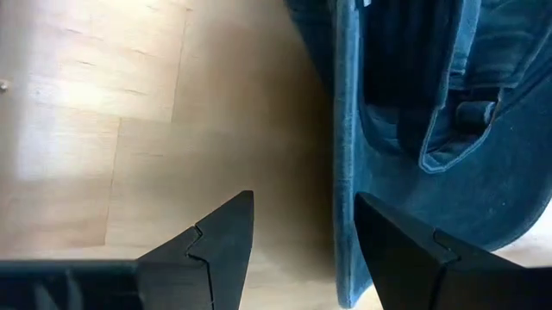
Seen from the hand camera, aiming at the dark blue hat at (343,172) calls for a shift up.
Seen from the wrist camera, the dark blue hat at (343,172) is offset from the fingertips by 0.4 inches right.
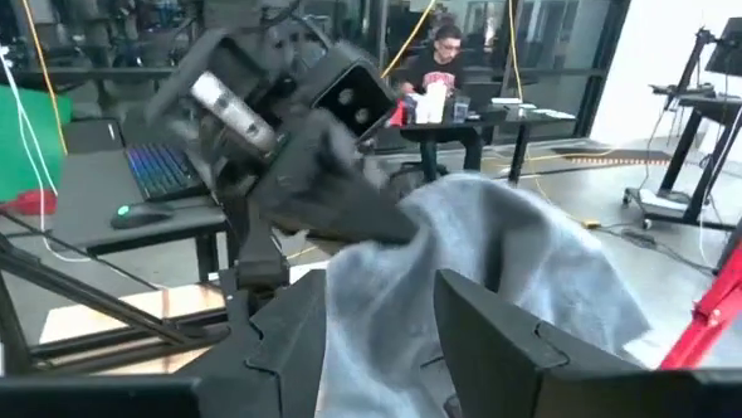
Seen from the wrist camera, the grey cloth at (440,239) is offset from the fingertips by 1.2 inches right.
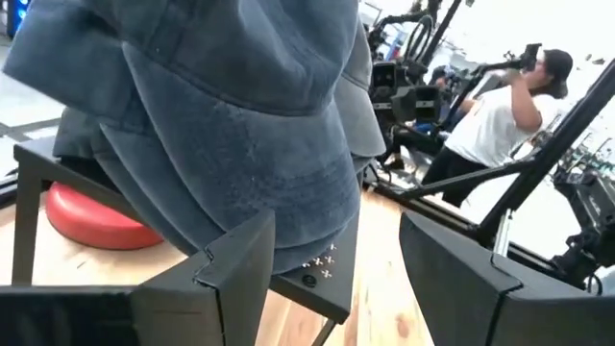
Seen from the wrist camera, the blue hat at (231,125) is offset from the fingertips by 2.1 inches left.
